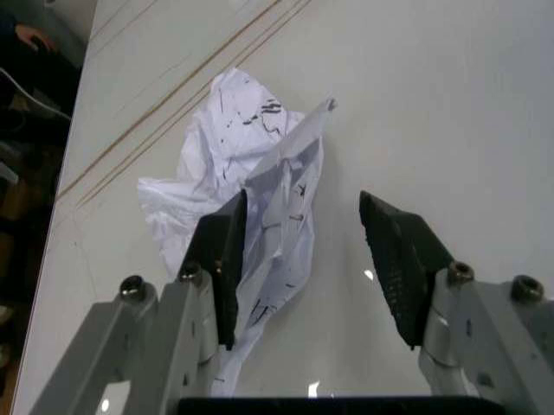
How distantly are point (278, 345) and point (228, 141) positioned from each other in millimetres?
98

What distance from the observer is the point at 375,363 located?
127 mm

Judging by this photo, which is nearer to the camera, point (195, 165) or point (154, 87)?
point (195, 165)

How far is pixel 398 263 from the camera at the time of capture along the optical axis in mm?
109

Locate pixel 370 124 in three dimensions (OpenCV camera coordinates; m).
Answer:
(0.058, -0.037, 0.167)

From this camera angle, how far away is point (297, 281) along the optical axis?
0.145 m

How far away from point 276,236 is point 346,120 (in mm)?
76

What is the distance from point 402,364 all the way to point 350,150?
0.091 metres

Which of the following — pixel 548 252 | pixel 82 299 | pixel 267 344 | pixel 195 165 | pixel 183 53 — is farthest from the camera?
pixel 183 53

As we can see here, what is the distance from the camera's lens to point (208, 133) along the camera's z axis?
0.187m

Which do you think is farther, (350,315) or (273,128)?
(273,128)

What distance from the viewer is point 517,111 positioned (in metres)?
0.135

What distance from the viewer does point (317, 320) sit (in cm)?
14.4

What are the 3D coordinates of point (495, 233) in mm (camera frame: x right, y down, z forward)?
(99, 9, 123)

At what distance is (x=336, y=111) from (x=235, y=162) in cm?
6.9

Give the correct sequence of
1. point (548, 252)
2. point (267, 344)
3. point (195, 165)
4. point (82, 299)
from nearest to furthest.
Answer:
1. point (548, 252)
2. point (267, 344)
3. point (195, 165)
4. point (82, 299)

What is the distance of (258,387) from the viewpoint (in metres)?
0.144

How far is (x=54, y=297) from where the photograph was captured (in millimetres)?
243

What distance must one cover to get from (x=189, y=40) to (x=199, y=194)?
0.168 meters

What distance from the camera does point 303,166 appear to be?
5.90 inches

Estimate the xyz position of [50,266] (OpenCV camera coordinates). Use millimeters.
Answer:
(-212, 42, 262)

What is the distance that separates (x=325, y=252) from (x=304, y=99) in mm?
86
